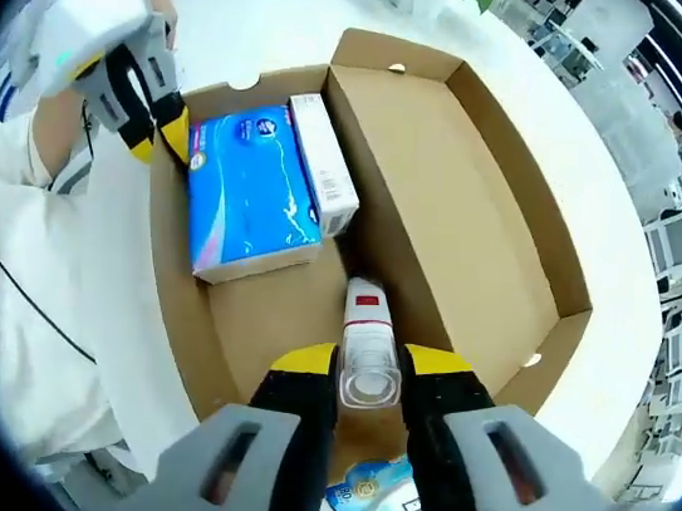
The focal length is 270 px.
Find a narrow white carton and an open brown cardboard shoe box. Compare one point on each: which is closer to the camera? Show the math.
Narrow white carton: at (324, 162), depth ≈ 19.2 cm
Open brown cardboard shoe box: at (510, 204), depth ≈ 22.3 cm
Depths: 19.2 < 22.3
Closer to the camera: narrow white carton
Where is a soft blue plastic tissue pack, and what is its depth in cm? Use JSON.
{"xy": [249, 191], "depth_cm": 17.9}
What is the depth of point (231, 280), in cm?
20.7
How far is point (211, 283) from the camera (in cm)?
19.2
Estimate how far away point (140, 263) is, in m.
0.19
